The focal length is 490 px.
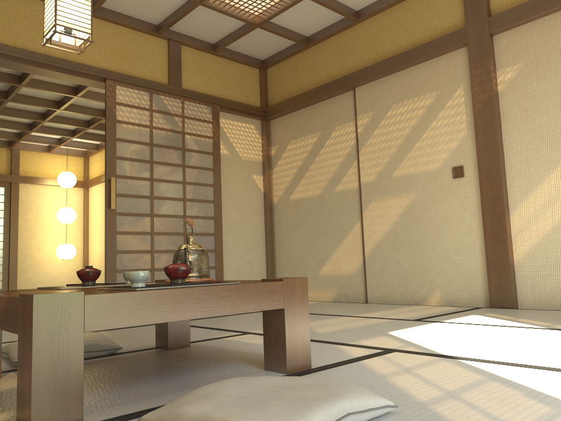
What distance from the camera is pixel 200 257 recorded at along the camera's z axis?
7.26 feet

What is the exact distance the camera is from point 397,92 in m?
4.71

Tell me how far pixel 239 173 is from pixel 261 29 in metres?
1.64

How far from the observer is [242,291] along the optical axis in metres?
1.69

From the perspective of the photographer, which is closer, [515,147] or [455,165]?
[515,147]

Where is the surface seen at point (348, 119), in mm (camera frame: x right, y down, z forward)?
(728, -968, 5185)

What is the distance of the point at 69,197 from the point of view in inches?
403

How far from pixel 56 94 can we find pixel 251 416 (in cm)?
723

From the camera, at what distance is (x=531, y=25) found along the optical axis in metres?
3.81

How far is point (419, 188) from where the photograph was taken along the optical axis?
4.48 metres

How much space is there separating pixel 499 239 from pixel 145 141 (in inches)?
133

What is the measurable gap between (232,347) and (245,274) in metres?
3.23

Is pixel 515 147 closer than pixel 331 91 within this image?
Yes

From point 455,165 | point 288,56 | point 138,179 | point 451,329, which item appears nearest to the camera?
point 451,329

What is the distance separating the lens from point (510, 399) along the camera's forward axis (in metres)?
1.36

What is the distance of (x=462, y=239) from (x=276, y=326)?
280 cm

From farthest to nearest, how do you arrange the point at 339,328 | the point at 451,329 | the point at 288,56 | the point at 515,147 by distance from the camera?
the point at 288,56
the point at 515,147
the point at 339,328
the point at 451,329

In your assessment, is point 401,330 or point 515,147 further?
point 515,147

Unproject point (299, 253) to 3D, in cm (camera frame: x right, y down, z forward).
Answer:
(22, 50, 564)

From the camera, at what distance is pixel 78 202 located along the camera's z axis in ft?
33.9

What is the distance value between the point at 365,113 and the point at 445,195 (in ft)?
4.12

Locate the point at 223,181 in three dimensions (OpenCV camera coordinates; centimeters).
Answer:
(-66, -33, 561)

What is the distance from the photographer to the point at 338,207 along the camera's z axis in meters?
5.23
